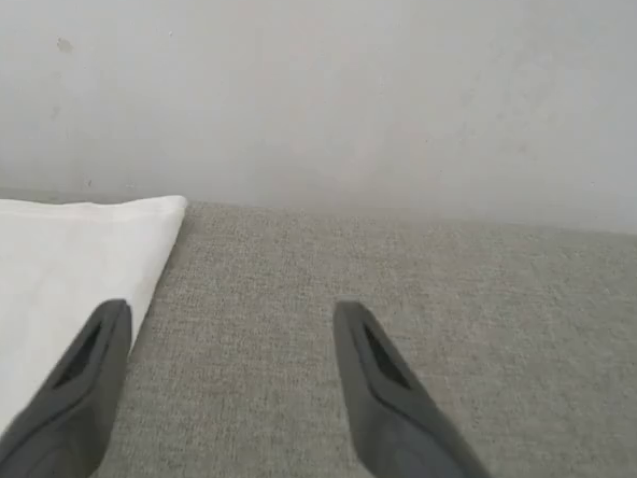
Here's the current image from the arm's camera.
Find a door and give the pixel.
not found
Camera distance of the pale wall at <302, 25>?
about 331 millimetres
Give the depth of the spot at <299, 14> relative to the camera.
about 327 millimetres
